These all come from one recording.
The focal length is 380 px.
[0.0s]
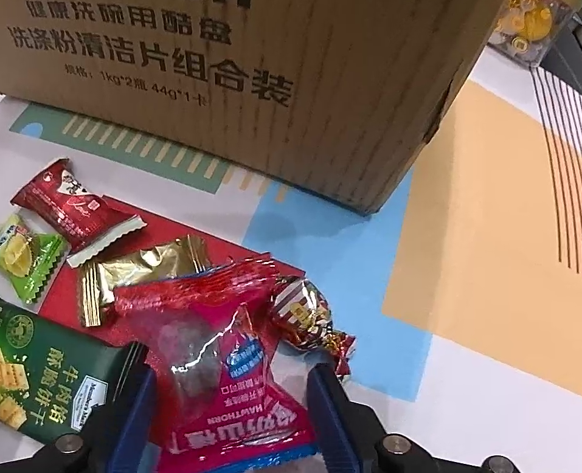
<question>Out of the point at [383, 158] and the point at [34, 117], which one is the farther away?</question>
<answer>the point at [34, 117]</answer>
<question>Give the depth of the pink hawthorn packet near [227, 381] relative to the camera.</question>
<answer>10.2 cm</answer>
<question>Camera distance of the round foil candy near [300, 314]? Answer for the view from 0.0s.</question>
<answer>12.7 cm</answer>
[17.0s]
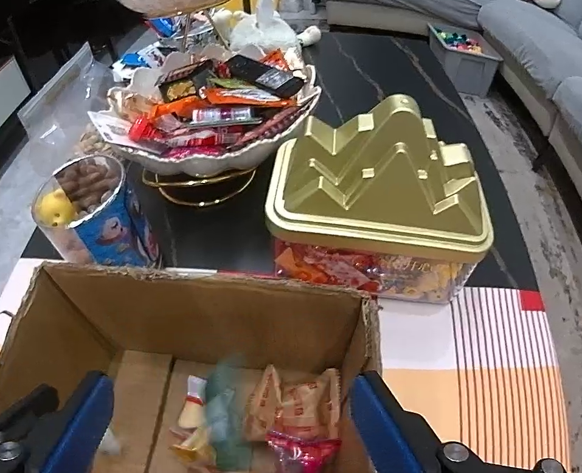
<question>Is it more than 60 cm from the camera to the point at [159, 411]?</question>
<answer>no</answer>
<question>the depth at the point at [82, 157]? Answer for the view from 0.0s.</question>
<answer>16.2 cm</answer>
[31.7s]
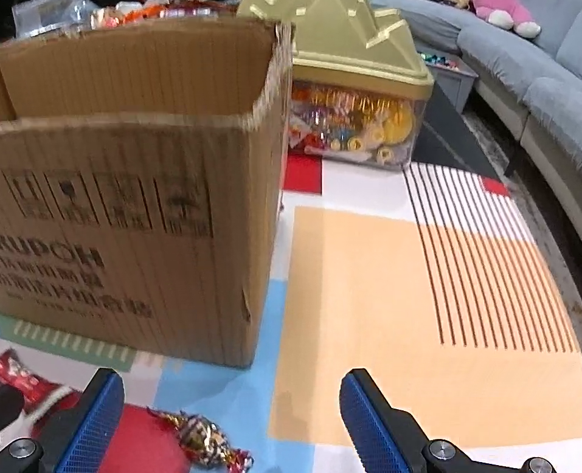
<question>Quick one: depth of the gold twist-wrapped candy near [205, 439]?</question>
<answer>15.5 cm</answer>
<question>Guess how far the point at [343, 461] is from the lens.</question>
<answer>16.9 cm</answer>
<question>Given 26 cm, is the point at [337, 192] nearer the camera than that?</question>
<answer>no</answer>
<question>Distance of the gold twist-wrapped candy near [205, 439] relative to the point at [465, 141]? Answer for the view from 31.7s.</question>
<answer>45.8 cm</answer>
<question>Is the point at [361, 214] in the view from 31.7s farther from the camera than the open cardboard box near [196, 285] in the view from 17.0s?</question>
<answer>yes</answer>
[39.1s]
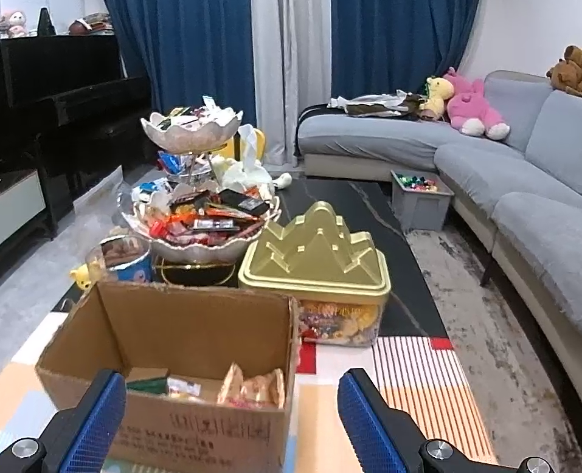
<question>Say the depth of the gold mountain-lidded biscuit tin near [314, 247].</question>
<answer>48.7 cm</answer>
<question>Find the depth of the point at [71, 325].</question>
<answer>33.3 cm</answer>
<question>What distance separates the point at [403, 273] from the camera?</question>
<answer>71.3 cm</answer>
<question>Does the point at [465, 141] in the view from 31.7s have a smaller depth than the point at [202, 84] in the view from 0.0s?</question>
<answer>no</answer>
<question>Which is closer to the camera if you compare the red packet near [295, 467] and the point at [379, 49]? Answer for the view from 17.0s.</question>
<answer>the red packet near [295, 467]</answer>
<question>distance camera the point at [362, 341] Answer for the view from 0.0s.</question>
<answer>14.4 cm</answer>
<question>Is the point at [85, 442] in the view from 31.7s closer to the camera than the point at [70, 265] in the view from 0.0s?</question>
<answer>yes</answer>
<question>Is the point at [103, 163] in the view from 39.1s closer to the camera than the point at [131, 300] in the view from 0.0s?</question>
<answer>no</answer>
